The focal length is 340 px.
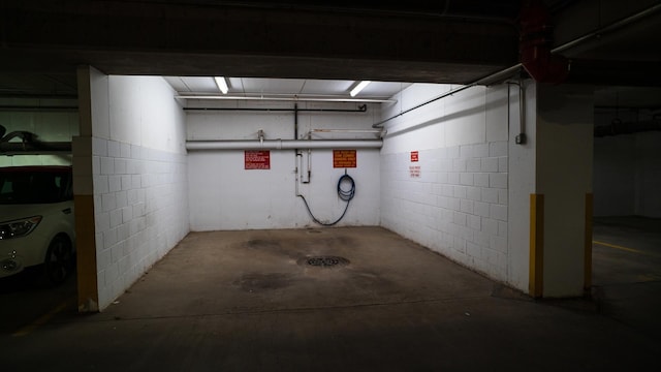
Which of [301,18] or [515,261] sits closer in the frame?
[301,18]

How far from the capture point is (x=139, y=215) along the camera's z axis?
194 inches

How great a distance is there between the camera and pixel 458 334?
307cm

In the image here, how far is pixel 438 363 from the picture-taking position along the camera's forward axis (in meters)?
2.59

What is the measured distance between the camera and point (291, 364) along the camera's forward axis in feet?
8.48

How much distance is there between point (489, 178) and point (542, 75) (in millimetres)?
1684

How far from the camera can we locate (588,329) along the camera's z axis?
10.4ft

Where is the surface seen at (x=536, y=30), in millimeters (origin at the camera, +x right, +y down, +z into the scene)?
(1993, -1503, 3268)

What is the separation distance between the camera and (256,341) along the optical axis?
9.69ft

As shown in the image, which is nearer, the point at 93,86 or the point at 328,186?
the point at 93,86

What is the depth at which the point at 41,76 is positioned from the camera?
5551 mm

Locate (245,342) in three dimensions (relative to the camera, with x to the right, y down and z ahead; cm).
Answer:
(-74, 136, 294)

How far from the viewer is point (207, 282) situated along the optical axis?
4.62 metres

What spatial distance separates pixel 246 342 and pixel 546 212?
3.49 meters

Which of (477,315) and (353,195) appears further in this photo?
(353,195)

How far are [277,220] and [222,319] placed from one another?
17.8ft

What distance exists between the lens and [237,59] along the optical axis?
3.44m

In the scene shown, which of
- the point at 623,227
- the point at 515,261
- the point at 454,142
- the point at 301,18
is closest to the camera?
the point at 301,18

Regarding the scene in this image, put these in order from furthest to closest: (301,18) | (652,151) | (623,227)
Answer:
(652,151) → (623,227) → (301,18)

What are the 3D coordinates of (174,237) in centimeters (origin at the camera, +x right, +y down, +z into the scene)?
(-317, 103, 684)

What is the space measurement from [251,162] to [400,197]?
12.5ft

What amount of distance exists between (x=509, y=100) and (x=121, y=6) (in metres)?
4.35

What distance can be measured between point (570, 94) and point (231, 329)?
4.41 metres
